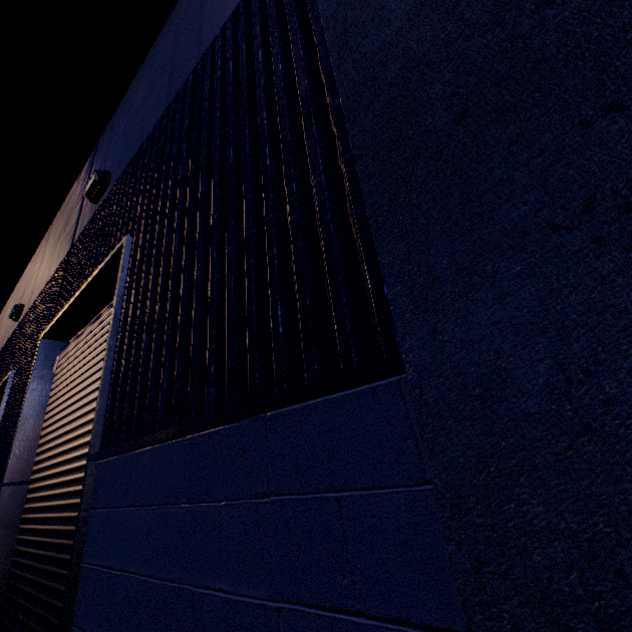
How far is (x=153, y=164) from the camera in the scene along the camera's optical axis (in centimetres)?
328

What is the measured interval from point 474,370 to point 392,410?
351 millimetres

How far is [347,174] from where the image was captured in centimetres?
132

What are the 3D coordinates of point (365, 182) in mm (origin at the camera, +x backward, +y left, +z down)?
(-970, -151, -405)

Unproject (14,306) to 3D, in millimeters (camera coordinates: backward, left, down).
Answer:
(-7282, 6812, -217)

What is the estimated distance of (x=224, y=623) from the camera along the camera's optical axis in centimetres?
115

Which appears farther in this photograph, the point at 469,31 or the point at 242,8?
the point at 242,8

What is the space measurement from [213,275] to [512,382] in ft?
5.33

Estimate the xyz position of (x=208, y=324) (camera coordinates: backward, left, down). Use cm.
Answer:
(-175, 59, 5)

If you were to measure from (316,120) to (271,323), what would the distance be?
102cm

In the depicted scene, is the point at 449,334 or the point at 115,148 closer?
the point at 449,334

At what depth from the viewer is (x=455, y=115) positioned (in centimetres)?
82

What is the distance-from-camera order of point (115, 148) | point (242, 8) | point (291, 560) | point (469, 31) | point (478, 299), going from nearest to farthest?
point (478, 299)
point (469, 31)
point (291, 560)
point (242, 8)
point (115, 148)

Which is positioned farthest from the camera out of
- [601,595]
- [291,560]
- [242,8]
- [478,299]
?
[242,8]

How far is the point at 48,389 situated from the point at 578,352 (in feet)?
19.4

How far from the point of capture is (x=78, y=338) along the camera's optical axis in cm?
431

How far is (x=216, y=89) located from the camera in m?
2.62

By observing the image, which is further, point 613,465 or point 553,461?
point 553,461

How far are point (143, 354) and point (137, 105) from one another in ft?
14.0

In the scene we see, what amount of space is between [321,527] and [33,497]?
15.3 ft

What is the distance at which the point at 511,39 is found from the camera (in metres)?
0.77

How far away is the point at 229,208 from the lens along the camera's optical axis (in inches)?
76.3

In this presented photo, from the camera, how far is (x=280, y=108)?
1832mm
